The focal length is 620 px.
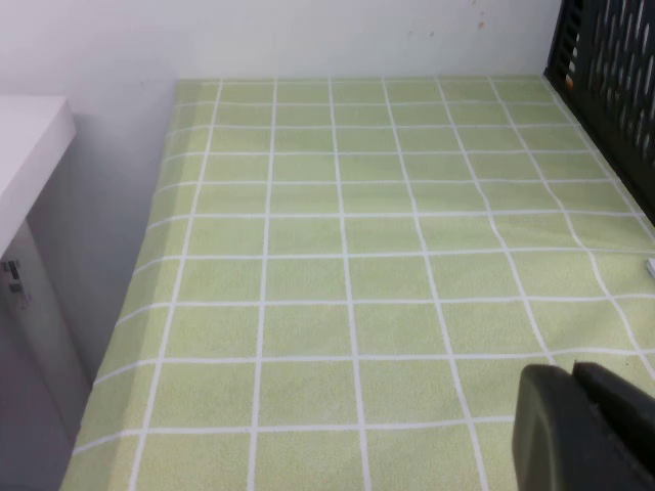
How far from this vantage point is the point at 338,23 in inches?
21.60

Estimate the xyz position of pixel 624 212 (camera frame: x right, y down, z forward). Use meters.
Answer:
(0.196, -0.026, 0.417)

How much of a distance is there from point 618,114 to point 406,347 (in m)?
0.268

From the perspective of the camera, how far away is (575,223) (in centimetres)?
40.6

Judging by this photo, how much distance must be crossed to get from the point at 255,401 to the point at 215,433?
24 mm

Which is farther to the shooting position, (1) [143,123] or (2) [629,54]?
(1) [143,123]

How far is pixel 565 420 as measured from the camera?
9.0cm

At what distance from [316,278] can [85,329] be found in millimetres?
502

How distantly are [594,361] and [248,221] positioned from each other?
0.714 feet

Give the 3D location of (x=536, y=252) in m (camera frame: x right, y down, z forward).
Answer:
(0.126, 0.000, 0.381)

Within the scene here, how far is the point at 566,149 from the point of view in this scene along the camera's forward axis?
18.92 inches

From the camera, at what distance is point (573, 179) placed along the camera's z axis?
448mm

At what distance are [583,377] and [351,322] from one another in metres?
0.229

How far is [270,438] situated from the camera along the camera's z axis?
27.6 cm

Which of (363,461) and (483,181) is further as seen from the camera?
(483,181)

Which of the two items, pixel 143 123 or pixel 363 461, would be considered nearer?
pixel 363 461

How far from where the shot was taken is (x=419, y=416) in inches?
11.26

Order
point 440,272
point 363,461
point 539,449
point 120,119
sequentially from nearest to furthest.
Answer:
point 539,449
point 363,461
point 440,272
point 120,119

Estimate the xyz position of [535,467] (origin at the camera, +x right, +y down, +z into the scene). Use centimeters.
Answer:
(3.4, 3.5, 10.2)

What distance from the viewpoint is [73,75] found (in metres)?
0.556

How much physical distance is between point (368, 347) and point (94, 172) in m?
0.414

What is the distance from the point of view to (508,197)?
42.8 centimetres

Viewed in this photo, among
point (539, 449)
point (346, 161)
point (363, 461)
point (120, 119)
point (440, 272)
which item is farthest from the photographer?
point (120, 119)
